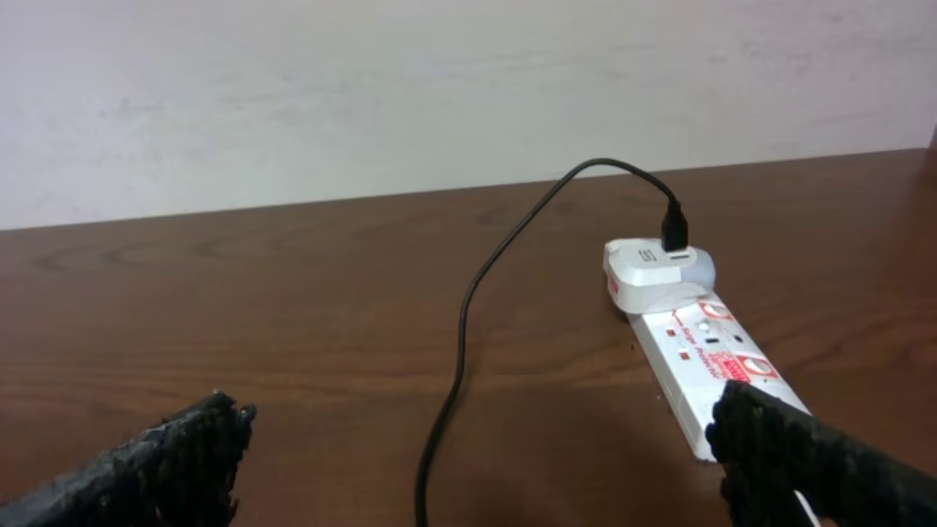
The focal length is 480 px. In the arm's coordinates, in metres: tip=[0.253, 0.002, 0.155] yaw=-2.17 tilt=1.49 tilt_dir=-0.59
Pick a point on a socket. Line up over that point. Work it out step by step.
Socket: pixel (715, 352)
Where the gripper would land: below the picture
Error right in the picture ≈ 0.143 m
Error up in the picture ≈ 0.167 m
Picture right, in the arm's axes = (cos(yaw), sin(yaw)) = (cos(-2.17), sin(-2.17)) = (-0.564, -0.826)
Picture up, in the arm's axes = (-sin(yaw), cos(yaw)) = (0.826, -0.564)
Move = error right × picture right + error up × picture up = 0.143 × (-0.564, -0.826) + 0.167 × (0.826, -0.564) = (0.057, -0.212) m
New position = tip + move = (0.253, 0.002) + (0.057, -0.212) = (0.310, -0.210) m
Distance to move = √(0.057² + (-0.212)²) = 0.220 m
Lined up before the move (within 0.02 m)? 0.220 ≥ 0.02, so no
